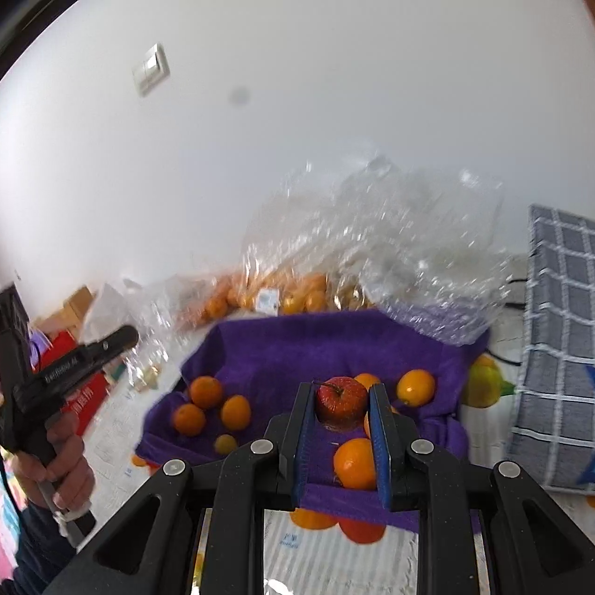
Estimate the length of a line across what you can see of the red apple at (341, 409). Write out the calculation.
Actual span ≈ 2.2 cm
Edges: (341, 376), (341, 430)
Span in the image = 430 - 376 = 54 px
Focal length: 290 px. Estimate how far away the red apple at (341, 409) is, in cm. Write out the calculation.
Depth = focal length · actual span / span in the image = 290 · 2.2 / 54 = 11.8 cm
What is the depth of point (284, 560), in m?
0.167
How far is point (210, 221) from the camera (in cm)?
50.9
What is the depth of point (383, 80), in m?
0.305
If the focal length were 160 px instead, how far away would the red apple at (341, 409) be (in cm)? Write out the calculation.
Depth = focal length · actual span / span in the image = 160 · 2.2 / 54 = 6.5 cm
